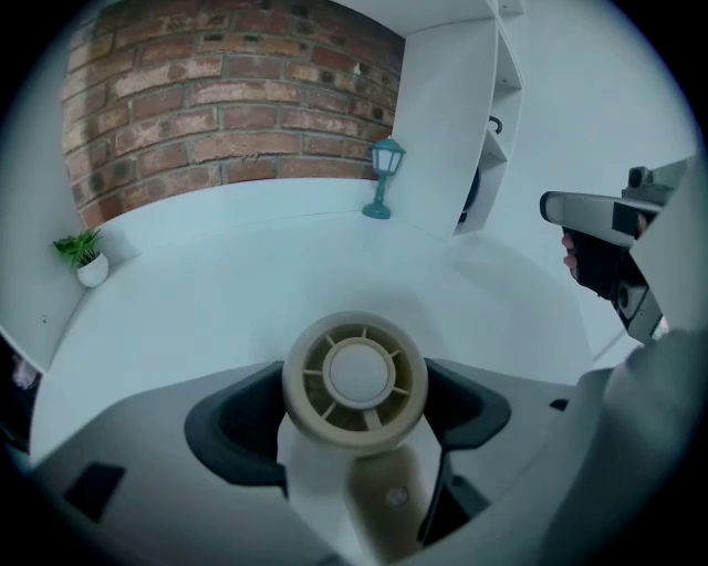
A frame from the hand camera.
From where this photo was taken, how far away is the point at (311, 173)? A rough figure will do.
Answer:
39cm
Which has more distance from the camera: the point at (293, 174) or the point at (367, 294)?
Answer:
the point at (293, 174)
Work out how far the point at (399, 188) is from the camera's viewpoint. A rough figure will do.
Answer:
39cm
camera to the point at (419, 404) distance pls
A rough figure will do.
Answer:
8cm
